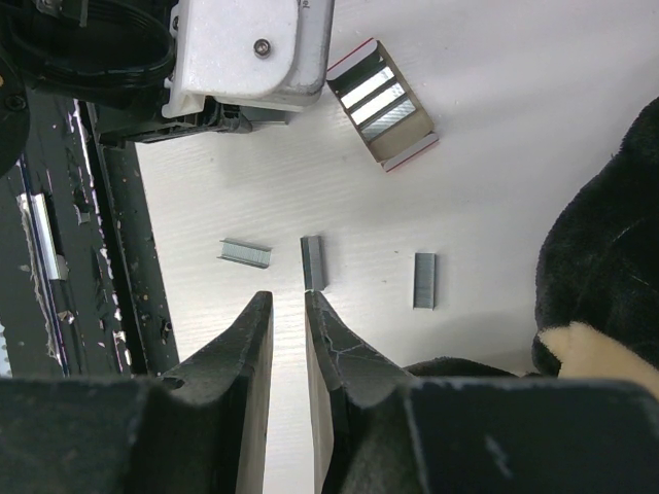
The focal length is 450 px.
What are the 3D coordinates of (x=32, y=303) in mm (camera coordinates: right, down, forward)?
(-241, 46, 340)

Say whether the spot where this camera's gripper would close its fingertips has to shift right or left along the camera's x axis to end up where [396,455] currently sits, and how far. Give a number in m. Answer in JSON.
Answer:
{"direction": "right", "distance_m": 0.020}

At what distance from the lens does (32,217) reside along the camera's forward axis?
1.100 feet

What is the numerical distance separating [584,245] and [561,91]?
0.107m

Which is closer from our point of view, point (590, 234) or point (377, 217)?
point (590, 234)

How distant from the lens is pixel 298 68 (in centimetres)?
14.1

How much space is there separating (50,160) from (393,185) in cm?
26.5

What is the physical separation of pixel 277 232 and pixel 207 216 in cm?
5.4

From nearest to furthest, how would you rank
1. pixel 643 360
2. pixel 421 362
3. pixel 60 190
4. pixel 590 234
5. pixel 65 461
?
pixel 65 461
pixel 643 360
pixel 590 234
pixel 421 362
pixel 60 190

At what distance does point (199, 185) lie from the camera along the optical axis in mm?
316

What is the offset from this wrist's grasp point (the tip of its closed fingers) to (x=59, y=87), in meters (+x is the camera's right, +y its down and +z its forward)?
(-0.094, -0.081, 0.021)

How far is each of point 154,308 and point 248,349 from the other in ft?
0.889

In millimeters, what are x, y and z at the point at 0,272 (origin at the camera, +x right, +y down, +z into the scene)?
(-271, 21, 343)

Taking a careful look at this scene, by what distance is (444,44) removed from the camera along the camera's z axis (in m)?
0.283

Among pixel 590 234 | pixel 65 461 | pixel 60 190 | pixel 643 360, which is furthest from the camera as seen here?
pixel 60 190

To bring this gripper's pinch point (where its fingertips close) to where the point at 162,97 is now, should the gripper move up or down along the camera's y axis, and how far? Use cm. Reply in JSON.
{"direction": "up", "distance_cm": 8.0}

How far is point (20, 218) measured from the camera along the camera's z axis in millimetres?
336

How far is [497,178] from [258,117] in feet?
0.522

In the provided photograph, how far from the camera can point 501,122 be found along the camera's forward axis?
281mm

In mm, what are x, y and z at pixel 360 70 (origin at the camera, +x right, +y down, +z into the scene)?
(19, -112, 284)

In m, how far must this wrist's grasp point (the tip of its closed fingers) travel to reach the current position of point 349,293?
0.156

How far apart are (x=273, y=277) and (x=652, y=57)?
26.0 centimetres

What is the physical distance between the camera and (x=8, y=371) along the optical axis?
349mm

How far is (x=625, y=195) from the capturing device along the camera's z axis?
22.5 centimetres

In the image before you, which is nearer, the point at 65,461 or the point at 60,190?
the point at 65,461

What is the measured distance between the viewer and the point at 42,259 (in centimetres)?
33.6

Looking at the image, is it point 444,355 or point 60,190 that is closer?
point 444,355
